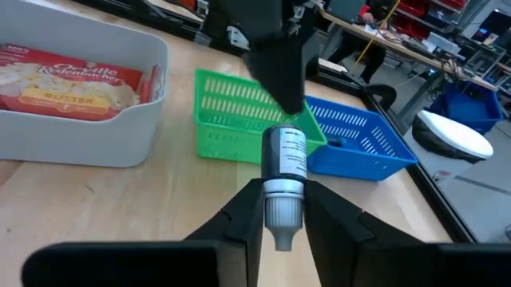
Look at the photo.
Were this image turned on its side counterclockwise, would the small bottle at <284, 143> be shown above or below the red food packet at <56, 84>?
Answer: above
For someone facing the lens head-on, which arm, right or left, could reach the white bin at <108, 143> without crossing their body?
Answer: right
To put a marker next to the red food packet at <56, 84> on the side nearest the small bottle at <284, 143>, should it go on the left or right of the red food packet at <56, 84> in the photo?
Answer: right
